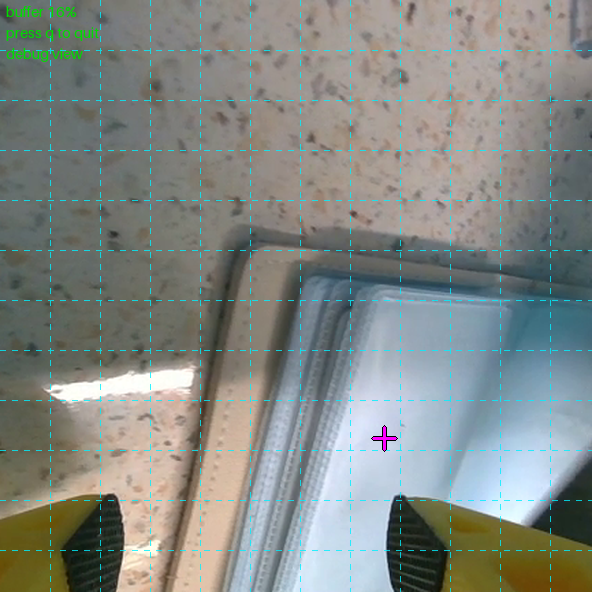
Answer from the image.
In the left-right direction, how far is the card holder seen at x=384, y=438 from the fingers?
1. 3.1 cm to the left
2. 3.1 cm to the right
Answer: 2. 3.1 cm to the right
